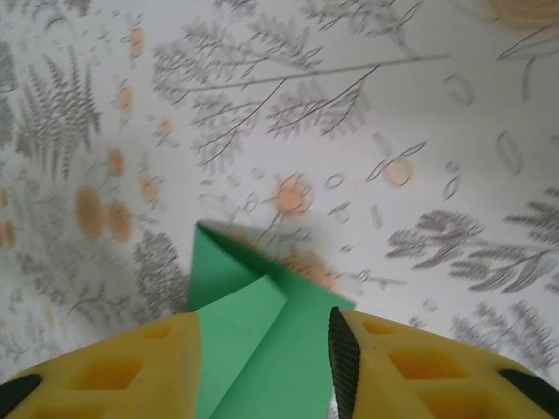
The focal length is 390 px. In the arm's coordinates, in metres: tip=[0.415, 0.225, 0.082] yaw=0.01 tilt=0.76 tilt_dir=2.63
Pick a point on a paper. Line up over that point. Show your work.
Paper: pixel (243, 293)
Where the gripper would land: (380, 260)
Offset right in the picture ≈ -0.053 m
Offset up in the picture ≈ -0.018 m
Picture right, in the arm's axes = (cos(yaw), sin(yaw)) = (cos(0.01), sin(0.01)) = (1.000, 0.010)
Picture up, in the arm's axes = (-sin(yaw), cos(yaw)) = (-0.010, 1.000)
Move = offset right × picture right + offset up × picture up = -0.053 × (1.000, 0.010) + (-0.018) × (-0.010, 1.000) = (-0.053, -0.019) m
Target = tip + move = (0.415, 0.225) + (-0.053, -0.019) = (0.362, 0.206) m
Length of the move = √((-0.053)² + (-0.019)²) = 0.056 m
Lined up to begin with (within 0.02 m)? 0.056 ≥ 0.02, so no
